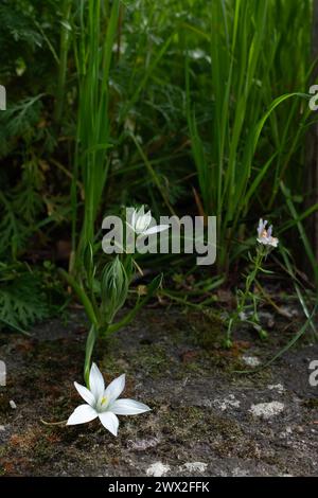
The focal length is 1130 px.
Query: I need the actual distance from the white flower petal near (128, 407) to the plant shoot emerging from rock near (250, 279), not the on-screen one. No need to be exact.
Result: 103 millimeters
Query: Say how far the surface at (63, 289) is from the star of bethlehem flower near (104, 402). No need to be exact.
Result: 141 millimeters
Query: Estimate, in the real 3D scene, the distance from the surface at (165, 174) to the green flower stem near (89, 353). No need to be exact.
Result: 181 millimeters
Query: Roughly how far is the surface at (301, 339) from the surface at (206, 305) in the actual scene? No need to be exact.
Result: 65 millimeters
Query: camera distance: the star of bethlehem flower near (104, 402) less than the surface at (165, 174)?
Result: yep
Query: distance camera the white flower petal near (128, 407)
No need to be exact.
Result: 556 millimeters
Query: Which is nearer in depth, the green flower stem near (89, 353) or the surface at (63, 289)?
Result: the green flower stem near (89, 353)
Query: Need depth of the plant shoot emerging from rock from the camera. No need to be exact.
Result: 608 millimeters
